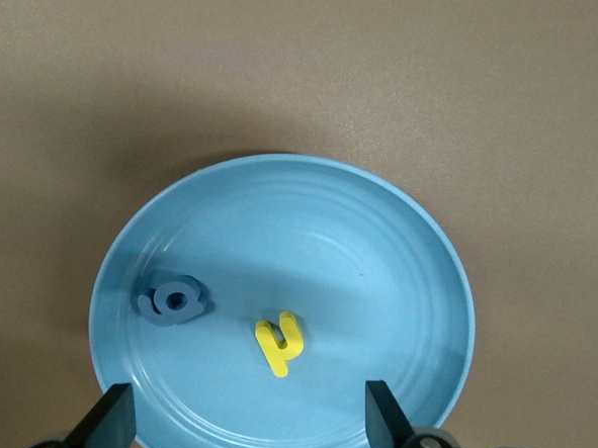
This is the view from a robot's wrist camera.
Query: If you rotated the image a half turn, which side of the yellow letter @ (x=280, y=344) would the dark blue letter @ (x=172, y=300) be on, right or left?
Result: right
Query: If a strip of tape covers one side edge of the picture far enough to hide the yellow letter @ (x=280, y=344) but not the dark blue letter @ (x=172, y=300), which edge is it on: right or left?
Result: right
